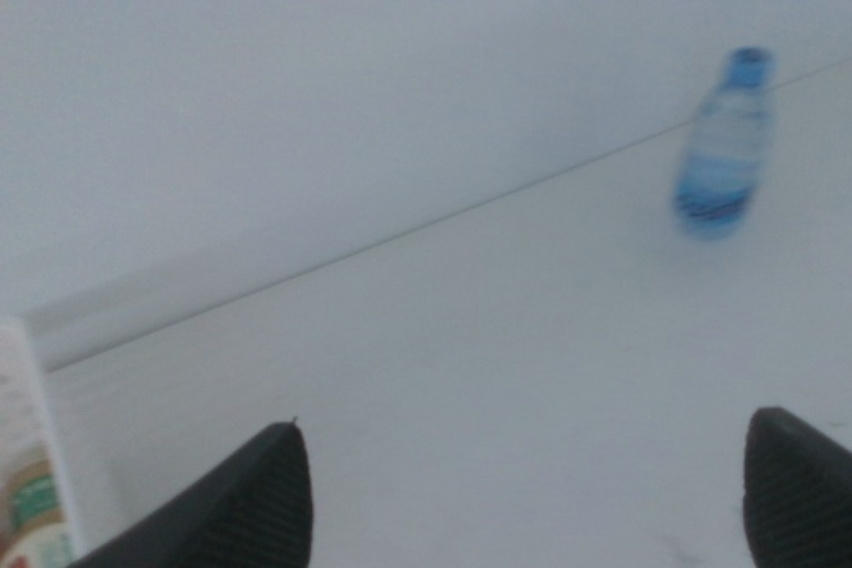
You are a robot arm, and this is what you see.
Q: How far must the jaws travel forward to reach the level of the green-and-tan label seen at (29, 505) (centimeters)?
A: 26.1 centimeters in the pointing direction.
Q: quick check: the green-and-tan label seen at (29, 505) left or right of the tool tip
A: The answer is left.
